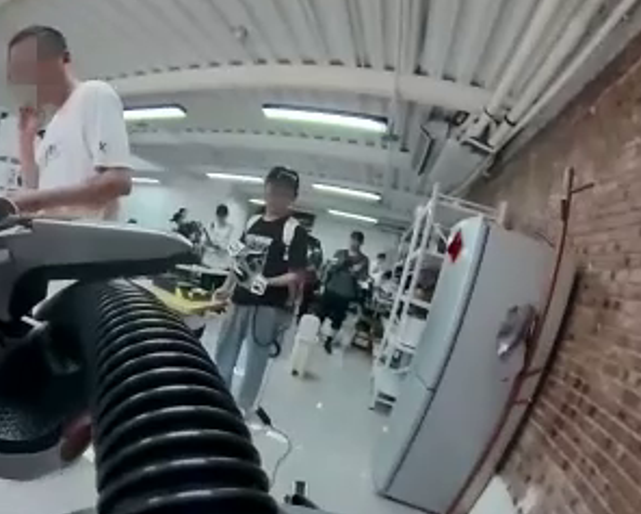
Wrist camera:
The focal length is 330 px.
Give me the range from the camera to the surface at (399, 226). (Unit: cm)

The surface at (399, 226) sits about 566.7 cm away.

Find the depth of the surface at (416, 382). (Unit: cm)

Looks like 178.0 cm.

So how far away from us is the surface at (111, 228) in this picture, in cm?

Close to 11.9 cm.

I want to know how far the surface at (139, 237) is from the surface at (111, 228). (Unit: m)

I get 0.013 m.

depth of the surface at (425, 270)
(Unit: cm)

It's 306.2 cm away.

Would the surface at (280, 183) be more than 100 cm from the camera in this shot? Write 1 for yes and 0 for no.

1

